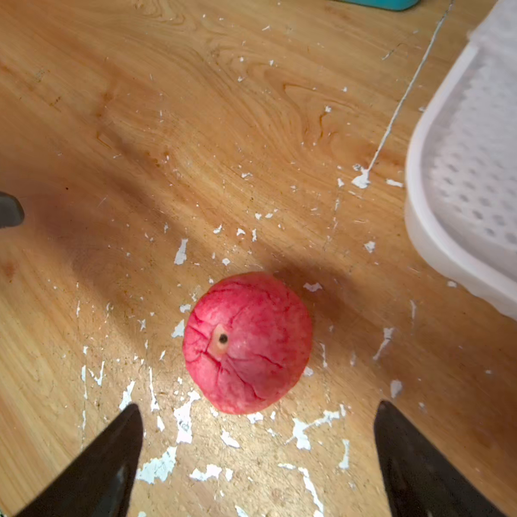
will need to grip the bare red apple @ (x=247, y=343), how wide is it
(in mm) 65
